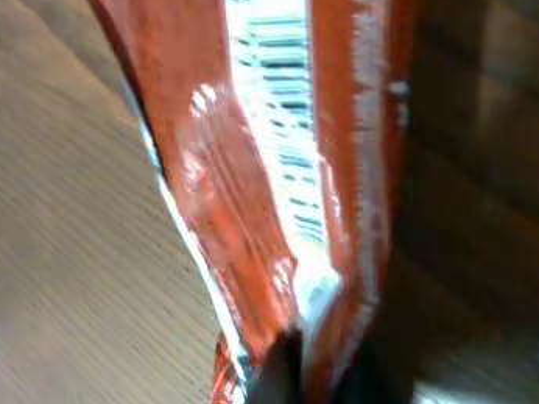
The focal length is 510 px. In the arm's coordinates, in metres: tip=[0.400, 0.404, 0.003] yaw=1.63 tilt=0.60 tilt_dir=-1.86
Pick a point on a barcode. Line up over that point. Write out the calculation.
Barcode: at (270, 50)
Spot straight below the gripper: (339, 353)
Error right in the picture ≈ 0.003 m
Error up in the picture ≈ 0.059 m
Picture right, in the arm's axes = (cos(yaw), sin(yaw)) = (cos(1.63), sin(1.63)) = (-0.059, 0.998)
Picture up, in the arm's axes = (-sin(yaw), cos(yaw)) = (-0.998, -0.059)
Move = error right · picture right + error up · picture up = 0.003 · (-0.059, 0.998) + 0.059 · (-0.998, -0.059) = (-0.059, 0.000) m
Target = tip + move = (0.400, 0.404) + (-0.059, 0.000) = (0.341, 0.404) m
Distance to move = √((-0.059)² + 0.000²) = 0.059 m
Lined up before the move (within 0.02 m)? 0.059 ≥ 0.02, so no
